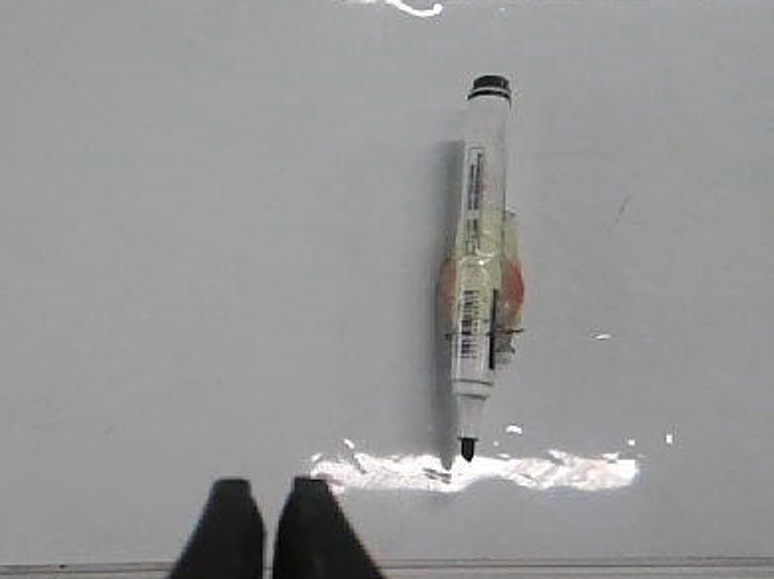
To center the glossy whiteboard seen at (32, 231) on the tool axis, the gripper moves 8.4 cm left and 4.2 cm down.
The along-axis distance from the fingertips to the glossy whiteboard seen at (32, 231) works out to 24.8 cm.
